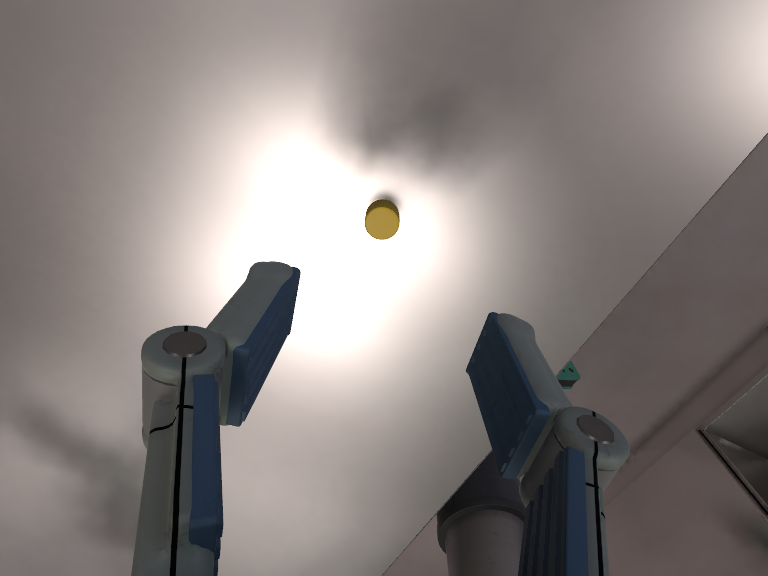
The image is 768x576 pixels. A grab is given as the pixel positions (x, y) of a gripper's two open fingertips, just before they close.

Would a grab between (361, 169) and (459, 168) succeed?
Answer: No

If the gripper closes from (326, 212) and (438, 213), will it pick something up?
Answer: Yes

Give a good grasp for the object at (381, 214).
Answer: [[346, 212], [418, 219]]

